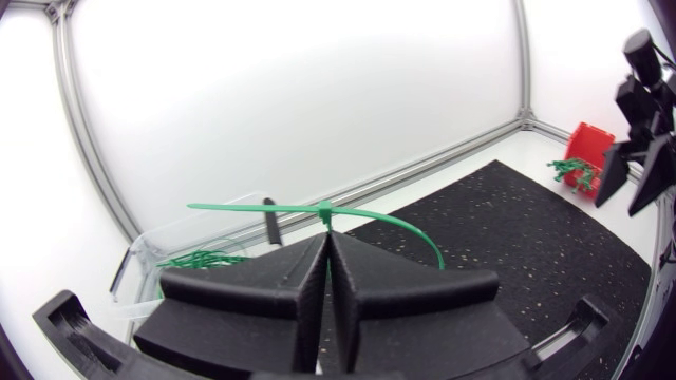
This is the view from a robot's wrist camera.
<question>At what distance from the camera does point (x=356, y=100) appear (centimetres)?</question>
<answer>51.4 cm.</answer>
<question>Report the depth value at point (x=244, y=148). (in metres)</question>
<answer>0.480 m.</answer>
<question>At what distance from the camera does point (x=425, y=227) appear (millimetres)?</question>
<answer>436 mm.</answer>
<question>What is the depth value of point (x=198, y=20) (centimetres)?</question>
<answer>34.4 cm.</answer>
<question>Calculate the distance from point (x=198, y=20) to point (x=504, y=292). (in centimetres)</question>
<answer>71.0 cm.</answer>
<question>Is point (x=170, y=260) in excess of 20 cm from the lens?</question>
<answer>Yes.</answer>
